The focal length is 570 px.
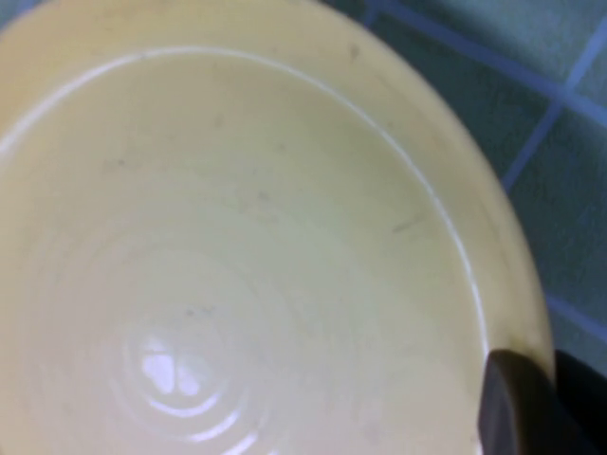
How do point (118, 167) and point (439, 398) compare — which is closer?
point (439, 398)

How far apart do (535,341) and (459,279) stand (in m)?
0.023

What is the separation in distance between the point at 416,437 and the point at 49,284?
0.360 ft

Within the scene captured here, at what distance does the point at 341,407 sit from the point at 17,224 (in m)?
0.108

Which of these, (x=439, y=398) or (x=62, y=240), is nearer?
(x=439, y=398)

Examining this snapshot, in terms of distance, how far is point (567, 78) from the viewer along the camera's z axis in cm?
12.8

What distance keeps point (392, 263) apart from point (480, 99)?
4.3 cm

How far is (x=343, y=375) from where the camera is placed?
0.140 metres

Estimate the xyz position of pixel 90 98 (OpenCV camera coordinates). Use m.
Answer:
(-0.059, -0.039, 0.161)

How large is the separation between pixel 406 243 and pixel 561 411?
5.3 centimetres

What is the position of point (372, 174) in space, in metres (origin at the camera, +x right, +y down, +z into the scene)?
(0.017, -0.015, 0.136)

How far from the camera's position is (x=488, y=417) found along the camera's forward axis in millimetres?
112

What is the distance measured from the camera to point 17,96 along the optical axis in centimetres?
16.6

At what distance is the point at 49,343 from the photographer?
0.168 m

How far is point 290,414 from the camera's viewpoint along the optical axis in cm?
14.5

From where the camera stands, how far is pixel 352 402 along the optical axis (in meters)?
0.140

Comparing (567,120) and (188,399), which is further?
(188,399)

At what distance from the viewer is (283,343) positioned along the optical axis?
14.5cm

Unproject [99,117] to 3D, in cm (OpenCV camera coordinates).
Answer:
(-5.6, -3.4, 16.0)

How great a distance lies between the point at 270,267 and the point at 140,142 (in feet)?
0.164

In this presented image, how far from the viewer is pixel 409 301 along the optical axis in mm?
134
